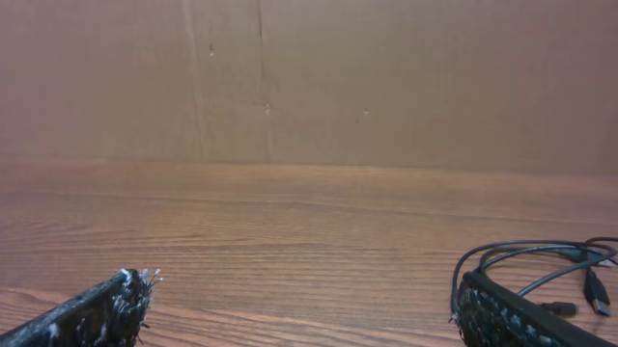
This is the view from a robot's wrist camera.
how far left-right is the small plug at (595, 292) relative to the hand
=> In the left-right direction, the small plug at (595, 292) is displaced from the claw by 29.2 cm to the right.
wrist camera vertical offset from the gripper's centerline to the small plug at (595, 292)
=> In the eye-in-hand camera, the up/down gap between the gripper's aim and the small plug at (595, 292) is 17.1 cm down.
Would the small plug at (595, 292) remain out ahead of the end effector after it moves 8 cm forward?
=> yes
